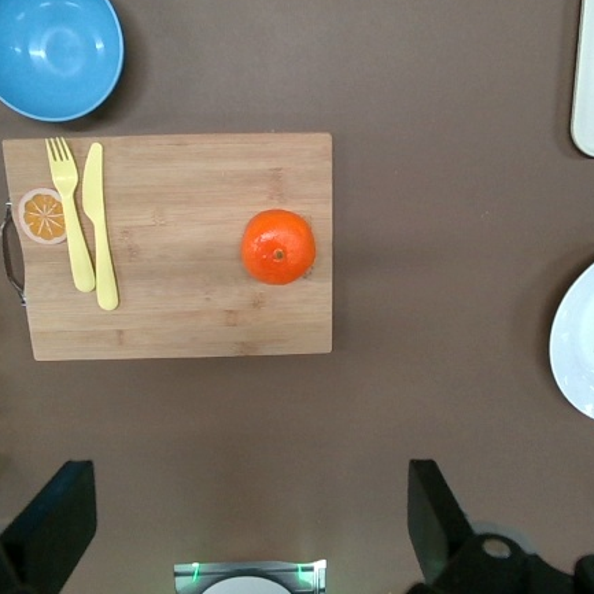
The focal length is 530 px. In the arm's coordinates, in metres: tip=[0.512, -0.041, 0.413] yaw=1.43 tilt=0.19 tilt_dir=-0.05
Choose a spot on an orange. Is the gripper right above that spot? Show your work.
Orange: pixel (279, 246)
Going straight down, the gripper lands at: (268, 234)
Offset right in the picture ≈ 0.011 m
Offset up in the picture ≈ -0.011 m
Picture right, in the arm's axes = (cos(yaw), sin(yaw)) = (cos(1.43), sin(1.43)) = (0.140, 0.990)
Picture up, in the arm's axes = (-sin(yaw), cos(yaw)) = (-0.990, 0.140)
Move = offset right * picture right + offset up * picture up = 0.011 * (0.140, 0.990) + (-0.011) * (-0.990, 0.140) = (0.012, 0.009) m
Target = tip + move = (0.512, -0.041) + (0.012, 0.009) = (0.524, -0.032) m
Distance to move = sqrt(0.012^2 + 0.009^2) = 0.015 m
Lined up (within 0.02 m)? 0.015 < 0.02, so yes
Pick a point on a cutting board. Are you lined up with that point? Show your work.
Cutting board: pixel (168, 246)
Going straight down, the gripper lands at: (268, 234)
Offset right in the picture ≈ -0.105 m
Offset up in the picture ≈ -0.021 m
Picture right, in the arm's axes = (cos(yaw), sin(yaw)) = (cos(1.43), sin(1.43)) = (0.140, 0.990)
Picture up, in the arm's axes = (-sin(yaw), cos(yaw)) = (-0.990, 0.140)
Move = offset right * picture right + offset up * picture up = -0.105 * (0.140, 0.990) + (-0.021) * (-0.990, 0.140) = (0.006, -0.107) m
Target = tip + move = (0.512, -0.041) + (0.006, -0.107) = (0.518, -0.148) m
Distance to move = sqrt(0.006^2 + (-0.107)^2) = 0.107 m
Lined up (within 0.02 m)? 0.107 >= 0.02, so no
